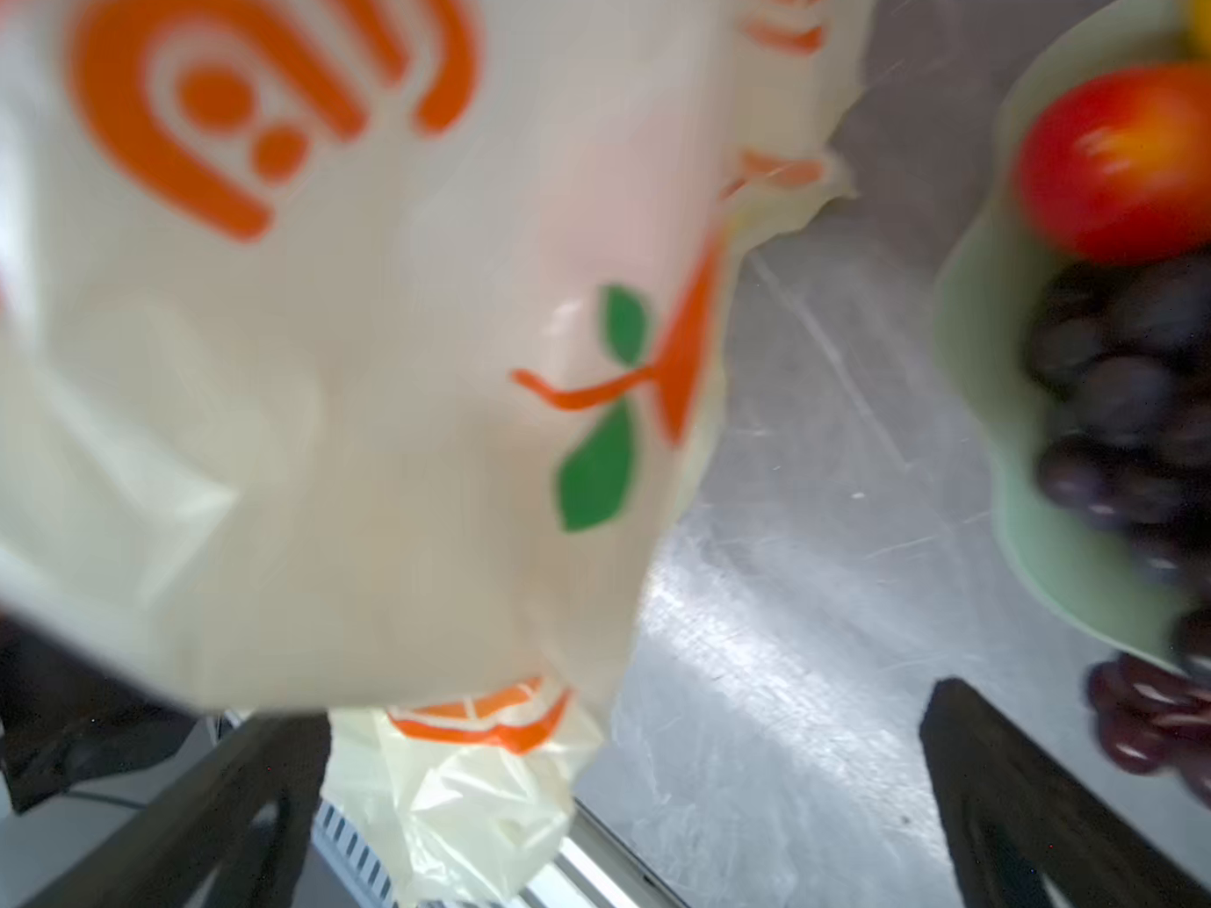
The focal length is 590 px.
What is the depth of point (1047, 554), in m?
0.179
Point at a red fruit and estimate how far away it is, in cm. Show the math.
Position in the image: (1153, 160)
Edges: (1121, 71), (1182, 252)
Span in pixels = sqrt((1182 - 1121)^2 + (252 - 71)^2) = 191 px
Actual span: about 4.5 cm
Depth = focal length * actual span / span in pixels = 590 * 4.5 / 191 = 13.9 cm
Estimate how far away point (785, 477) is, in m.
0.272
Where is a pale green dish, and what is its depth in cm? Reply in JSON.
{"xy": [1070, 566], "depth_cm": 17.7}
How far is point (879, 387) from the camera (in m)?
0.257
